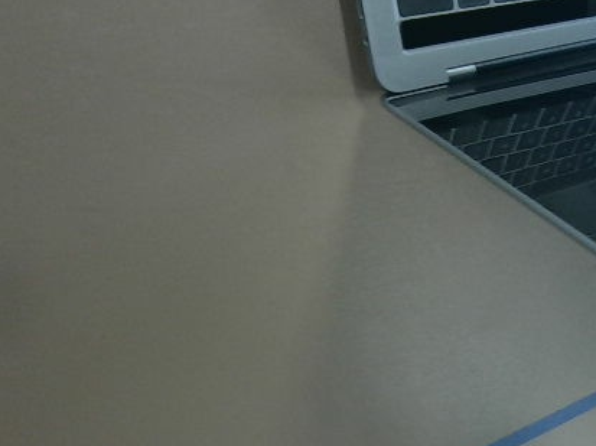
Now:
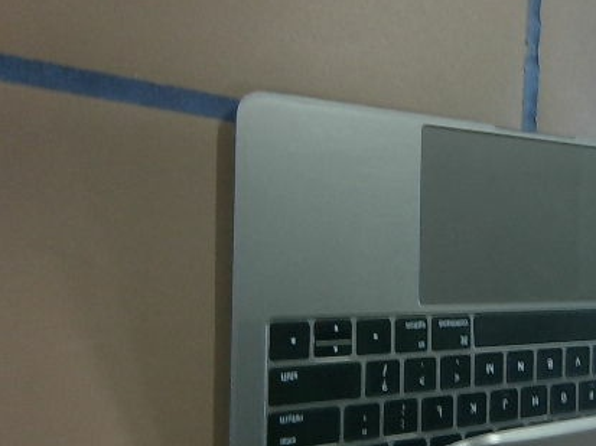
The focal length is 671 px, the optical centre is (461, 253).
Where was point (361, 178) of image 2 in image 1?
out of view
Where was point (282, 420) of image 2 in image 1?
out of view
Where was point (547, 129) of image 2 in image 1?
out of view
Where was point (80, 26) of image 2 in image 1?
out of view
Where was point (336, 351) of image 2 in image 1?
out of view
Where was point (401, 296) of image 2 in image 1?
out of view
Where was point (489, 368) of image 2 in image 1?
out of view
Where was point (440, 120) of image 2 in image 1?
out of view
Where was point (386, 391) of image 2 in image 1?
out of view
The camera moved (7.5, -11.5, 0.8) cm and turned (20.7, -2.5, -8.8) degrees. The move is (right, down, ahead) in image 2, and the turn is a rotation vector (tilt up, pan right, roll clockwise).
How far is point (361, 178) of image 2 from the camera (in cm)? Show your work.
In image 1: out of view, so can't triangulate
Estimated depth ≈ 30.1 cm
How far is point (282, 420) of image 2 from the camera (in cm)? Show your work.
In image 1: out of view, so can't triangulate
Estimated depth ≈ 28.0 cm
